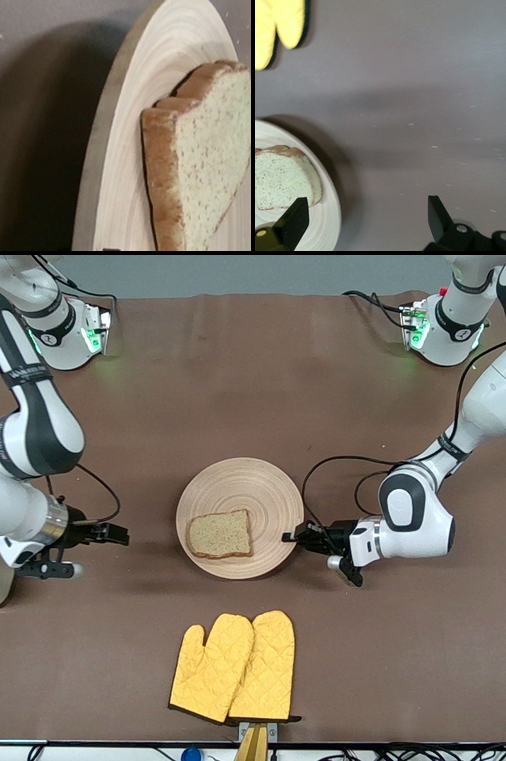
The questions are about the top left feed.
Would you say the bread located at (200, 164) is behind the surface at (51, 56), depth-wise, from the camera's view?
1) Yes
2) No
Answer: 1
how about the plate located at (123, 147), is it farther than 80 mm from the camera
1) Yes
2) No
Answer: 1
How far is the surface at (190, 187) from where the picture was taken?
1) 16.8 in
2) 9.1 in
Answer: 2
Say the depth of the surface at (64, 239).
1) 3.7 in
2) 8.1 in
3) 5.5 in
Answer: 2
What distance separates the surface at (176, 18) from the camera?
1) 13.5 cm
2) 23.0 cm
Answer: 2
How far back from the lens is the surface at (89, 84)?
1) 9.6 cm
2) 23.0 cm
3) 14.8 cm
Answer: 2
